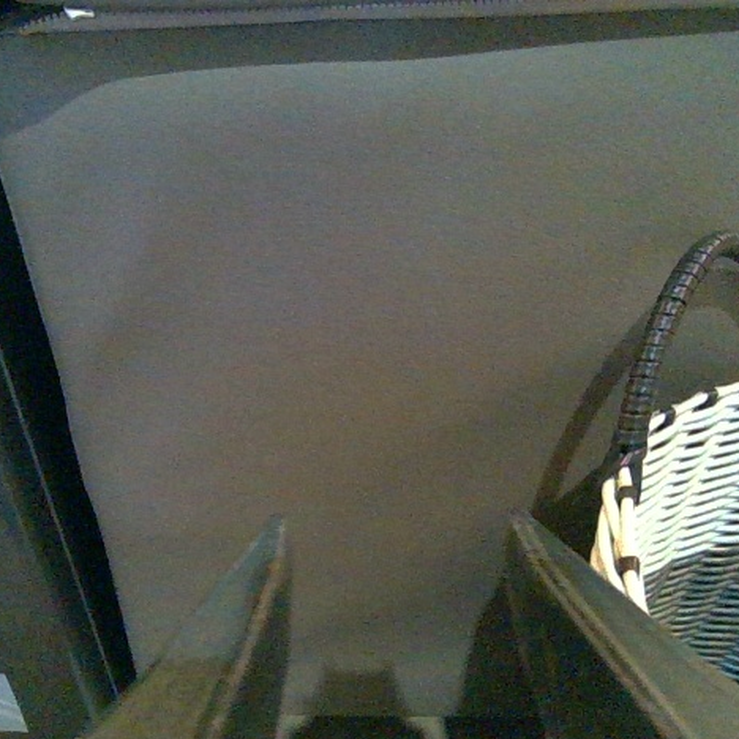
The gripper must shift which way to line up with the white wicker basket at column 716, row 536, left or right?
right
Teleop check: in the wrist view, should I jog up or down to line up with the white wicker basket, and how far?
down by 19 cm
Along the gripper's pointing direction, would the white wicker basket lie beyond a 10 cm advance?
yes
